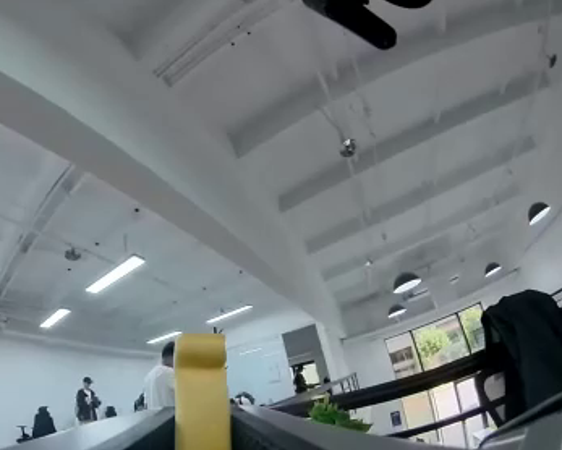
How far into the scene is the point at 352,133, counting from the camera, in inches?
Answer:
It's 140.9in away.
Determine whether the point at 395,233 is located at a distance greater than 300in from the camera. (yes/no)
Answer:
No.
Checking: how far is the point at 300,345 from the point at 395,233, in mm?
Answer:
Just about 3478mm.
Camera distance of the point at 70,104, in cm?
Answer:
That's 78.2cm.
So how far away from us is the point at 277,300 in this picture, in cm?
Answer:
622.3cm or so.
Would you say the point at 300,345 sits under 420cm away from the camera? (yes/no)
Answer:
No.
